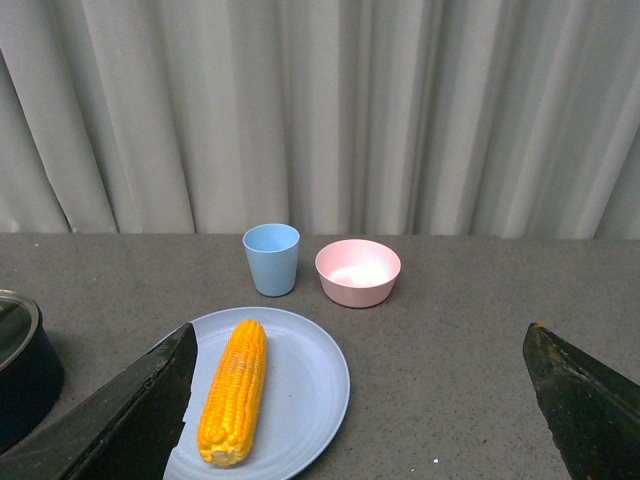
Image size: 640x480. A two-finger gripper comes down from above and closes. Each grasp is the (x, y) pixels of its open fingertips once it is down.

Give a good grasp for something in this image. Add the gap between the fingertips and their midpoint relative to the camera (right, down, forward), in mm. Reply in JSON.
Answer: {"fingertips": [[239, 258], [304, 253]], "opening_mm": 90, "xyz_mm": [-67, 15, 558]}

